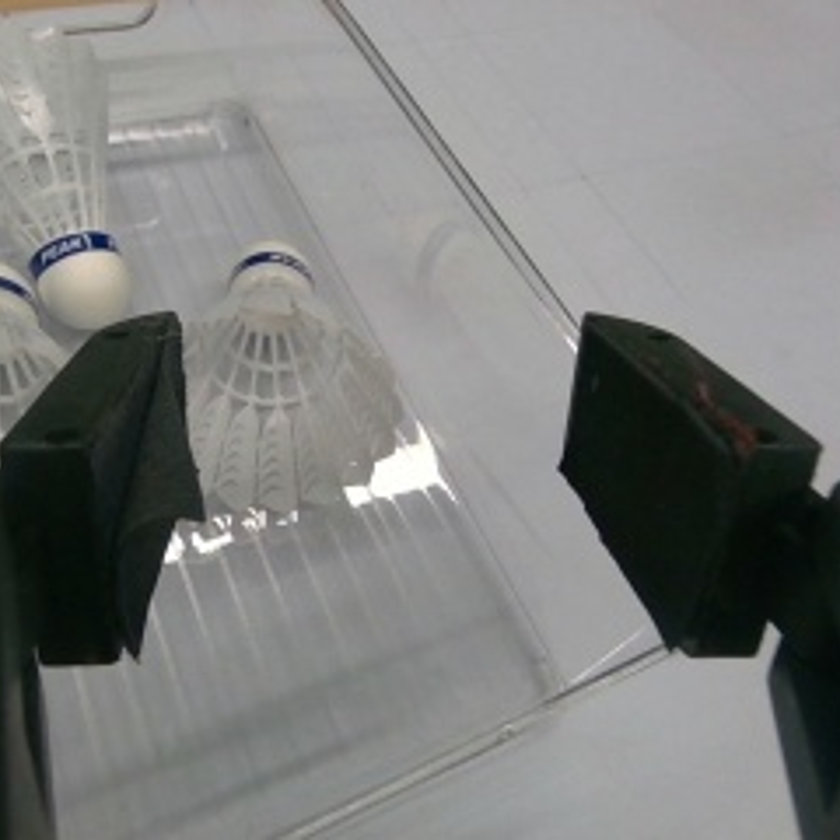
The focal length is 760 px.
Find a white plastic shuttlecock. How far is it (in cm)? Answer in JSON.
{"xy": [295, 400], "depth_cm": 21.4}
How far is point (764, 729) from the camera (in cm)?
20.0
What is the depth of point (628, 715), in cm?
19.6
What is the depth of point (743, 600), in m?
0.083
